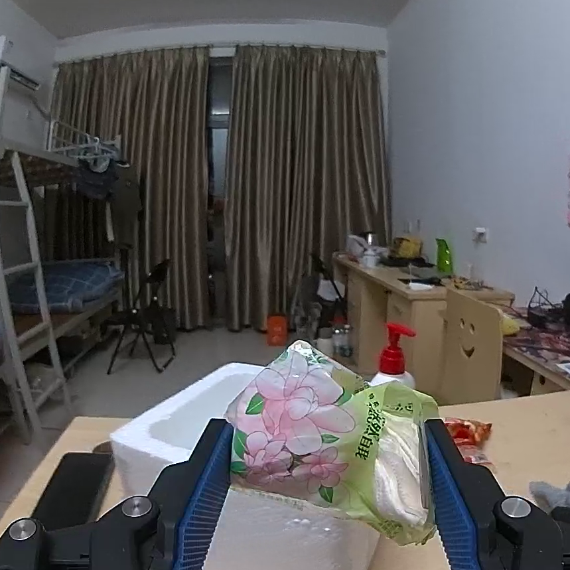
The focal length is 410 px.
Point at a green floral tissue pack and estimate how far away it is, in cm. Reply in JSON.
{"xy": [323, 438], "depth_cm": 10.6}
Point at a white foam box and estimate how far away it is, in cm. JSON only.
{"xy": [286, 565], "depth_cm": 21.6}
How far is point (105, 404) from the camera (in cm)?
212.3
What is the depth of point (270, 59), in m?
3.212
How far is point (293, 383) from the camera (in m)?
0.115
